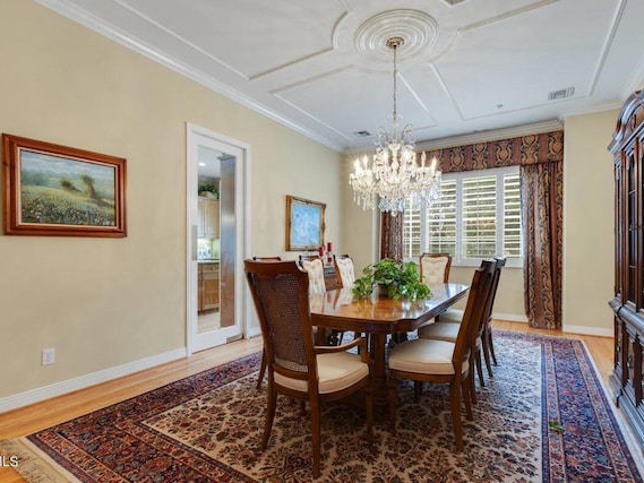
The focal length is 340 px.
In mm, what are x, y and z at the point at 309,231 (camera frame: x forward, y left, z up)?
(5636, 197, 166)

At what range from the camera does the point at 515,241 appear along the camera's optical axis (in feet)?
17.1

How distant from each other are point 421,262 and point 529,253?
1.83 metres

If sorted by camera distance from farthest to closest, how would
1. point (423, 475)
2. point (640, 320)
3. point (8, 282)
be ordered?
point (8, 282) > point (640, 320) > point (423, 475)

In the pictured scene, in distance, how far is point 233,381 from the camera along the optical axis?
2938mm

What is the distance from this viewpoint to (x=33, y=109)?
2.55 metres

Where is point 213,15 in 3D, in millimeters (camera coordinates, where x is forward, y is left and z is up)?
(2788, 872, 1823)

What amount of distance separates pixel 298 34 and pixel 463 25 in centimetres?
140

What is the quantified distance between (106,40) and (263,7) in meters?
1.40

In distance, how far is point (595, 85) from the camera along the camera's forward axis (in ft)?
12.6

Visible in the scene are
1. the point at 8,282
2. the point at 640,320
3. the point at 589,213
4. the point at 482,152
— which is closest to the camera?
the point at 640,320

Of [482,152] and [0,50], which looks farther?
[482,152]

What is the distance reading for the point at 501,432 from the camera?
2098 mm

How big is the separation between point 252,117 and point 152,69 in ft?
4.54

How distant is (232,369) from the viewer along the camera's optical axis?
10.6 ft

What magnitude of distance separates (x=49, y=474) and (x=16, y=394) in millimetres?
1048

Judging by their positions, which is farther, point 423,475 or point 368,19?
point 368,19

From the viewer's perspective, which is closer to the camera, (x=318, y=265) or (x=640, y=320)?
(x=640, y=320)

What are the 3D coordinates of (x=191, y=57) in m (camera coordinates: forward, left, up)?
(3.42, 1.28, 1.82)

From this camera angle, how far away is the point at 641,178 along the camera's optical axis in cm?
215

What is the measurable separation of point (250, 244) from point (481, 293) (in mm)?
3030

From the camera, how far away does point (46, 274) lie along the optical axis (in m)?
2.61

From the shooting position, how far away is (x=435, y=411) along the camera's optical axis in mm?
2380
